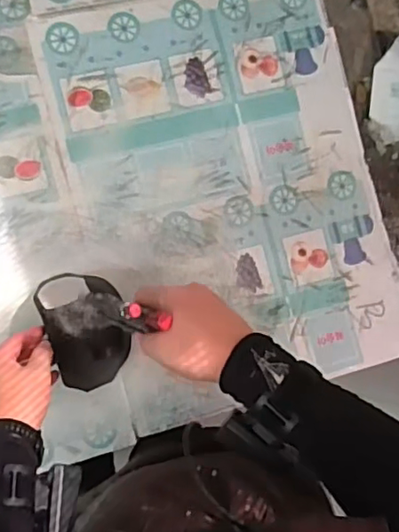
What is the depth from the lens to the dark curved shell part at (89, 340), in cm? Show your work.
Edges: (65, 273), (105, 385)
Actual size across the line of sight ≈ 14.2 cm
Size in the image = √((105 − 65)² + (385 − 273)²) = 119 px
Focal length ≈ 570 px
Depth = focal length × actual size ÷ size in the image = 570 × 14.2 ÷ 119 = 68.0 cm
